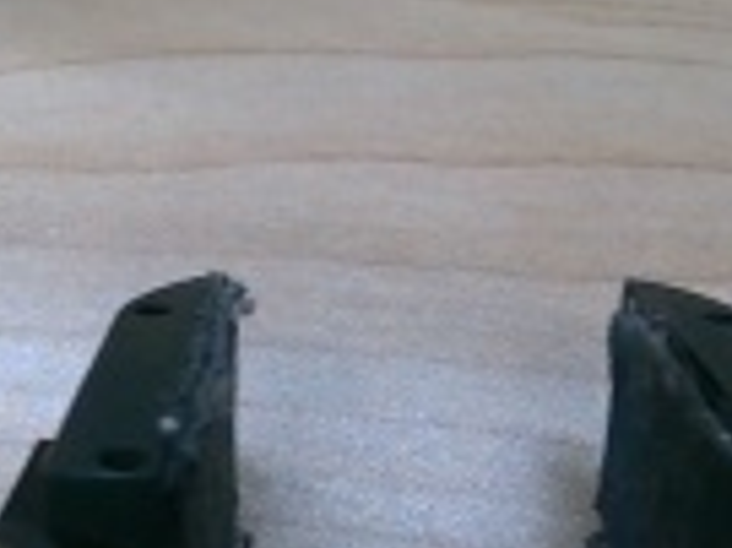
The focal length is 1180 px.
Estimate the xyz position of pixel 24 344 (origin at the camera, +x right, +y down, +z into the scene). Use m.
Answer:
(-0.035, 0.007, 0.118)

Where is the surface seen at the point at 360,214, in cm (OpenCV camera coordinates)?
(-0.1, -0.6, 12.9)

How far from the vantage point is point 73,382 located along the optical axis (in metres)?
0.118

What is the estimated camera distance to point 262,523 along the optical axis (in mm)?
109

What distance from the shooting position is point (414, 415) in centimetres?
11.6

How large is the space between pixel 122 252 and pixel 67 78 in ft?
0.084

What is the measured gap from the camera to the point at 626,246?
5.03 inches

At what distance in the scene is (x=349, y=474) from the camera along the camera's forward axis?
112 millimetres

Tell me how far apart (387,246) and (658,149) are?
0.034 m

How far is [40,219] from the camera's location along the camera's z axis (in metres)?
0.127

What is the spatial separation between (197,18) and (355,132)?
0.026m

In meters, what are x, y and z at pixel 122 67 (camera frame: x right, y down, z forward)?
(-0.029, -0.024, 0.139)

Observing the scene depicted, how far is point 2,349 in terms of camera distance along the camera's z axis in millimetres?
118

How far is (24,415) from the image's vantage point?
0.114 meters

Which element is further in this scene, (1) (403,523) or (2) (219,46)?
(2) (219,46)

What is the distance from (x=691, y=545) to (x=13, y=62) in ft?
0.319

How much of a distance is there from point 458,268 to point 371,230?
1.0 cm

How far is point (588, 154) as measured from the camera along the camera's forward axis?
0.134 meters

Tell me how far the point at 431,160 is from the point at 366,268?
0.016m
